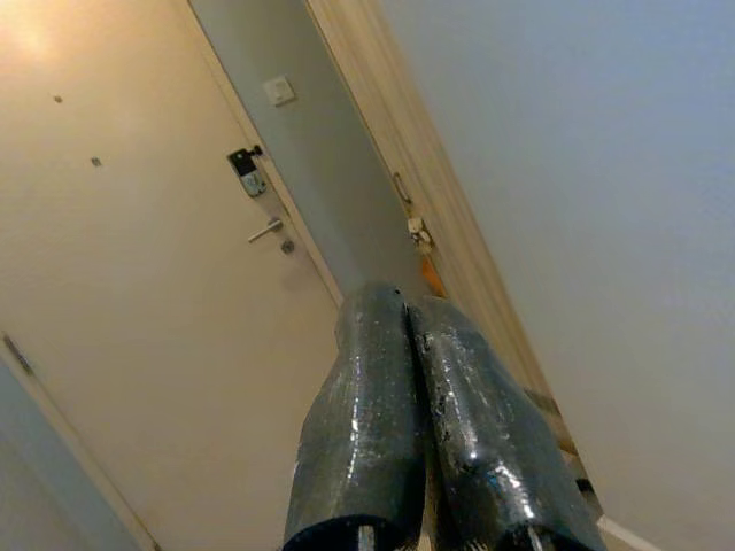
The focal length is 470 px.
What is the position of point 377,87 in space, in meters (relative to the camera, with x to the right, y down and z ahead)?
(0.015, -0.403, 1.016)

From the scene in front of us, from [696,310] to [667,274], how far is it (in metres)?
0.049

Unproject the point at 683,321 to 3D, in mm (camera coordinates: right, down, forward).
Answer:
(372, 61, 545)

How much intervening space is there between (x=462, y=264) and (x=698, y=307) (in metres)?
0.591

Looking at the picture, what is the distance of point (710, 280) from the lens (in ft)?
1.623

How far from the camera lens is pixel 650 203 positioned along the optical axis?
51.1cm

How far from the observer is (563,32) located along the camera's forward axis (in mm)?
503

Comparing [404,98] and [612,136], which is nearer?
[612,136]

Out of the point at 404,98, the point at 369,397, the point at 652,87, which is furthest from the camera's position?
the point at 404,98

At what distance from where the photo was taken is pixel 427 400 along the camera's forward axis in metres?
0.068

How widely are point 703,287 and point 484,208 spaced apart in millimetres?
354

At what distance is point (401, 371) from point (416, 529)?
20 millimetres

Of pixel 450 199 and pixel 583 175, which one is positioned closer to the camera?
pixel 583 175

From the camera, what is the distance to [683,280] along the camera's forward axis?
0.521 metres

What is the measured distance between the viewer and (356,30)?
97.4 cm

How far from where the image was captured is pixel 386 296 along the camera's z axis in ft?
0.284

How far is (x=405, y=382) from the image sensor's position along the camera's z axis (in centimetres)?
6.5

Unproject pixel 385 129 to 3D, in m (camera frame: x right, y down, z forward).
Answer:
(0.035, -0.330, 1.078)

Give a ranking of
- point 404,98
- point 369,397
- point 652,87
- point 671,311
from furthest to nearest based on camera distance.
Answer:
point 404,98 > point 671,311 > point 652,87 > point 369,397

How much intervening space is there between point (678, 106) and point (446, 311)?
0.482 metres

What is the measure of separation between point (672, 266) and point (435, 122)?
1.419 feet

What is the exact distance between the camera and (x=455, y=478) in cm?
5.7
